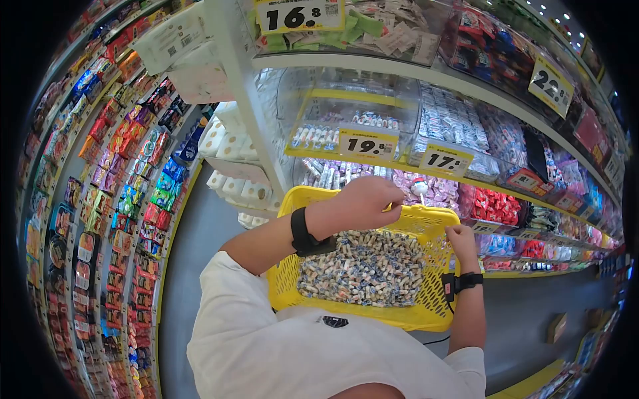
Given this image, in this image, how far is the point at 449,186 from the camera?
0.533 m

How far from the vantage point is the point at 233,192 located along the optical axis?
635mm

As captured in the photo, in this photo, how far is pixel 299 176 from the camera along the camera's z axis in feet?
1.925

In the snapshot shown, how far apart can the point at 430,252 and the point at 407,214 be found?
0.649 ft

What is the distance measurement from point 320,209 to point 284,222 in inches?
2.29

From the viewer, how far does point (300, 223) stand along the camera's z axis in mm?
299

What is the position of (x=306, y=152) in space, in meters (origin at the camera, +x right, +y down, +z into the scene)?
(-0.043, -0.113, 0.411)

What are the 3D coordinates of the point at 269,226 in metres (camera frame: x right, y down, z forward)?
(-0.091, 0.030, 0.312)

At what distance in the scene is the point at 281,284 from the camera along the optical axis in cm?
48.4

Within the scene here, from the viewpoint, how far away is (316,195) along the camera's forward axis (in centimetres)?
53.2

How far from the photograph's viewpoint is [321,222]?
295 millimetres

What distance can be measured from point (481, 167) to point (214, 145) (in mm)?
666

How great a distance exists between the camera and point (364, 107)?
855 mm

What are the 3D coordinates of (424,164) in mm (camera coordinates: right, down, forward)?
(180, -79, 340)

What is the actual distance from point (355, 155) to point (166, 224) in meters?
1.848

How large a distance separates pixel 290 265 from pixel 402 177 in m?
0.400

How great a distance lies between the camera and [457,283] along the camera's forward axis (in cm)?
38.1
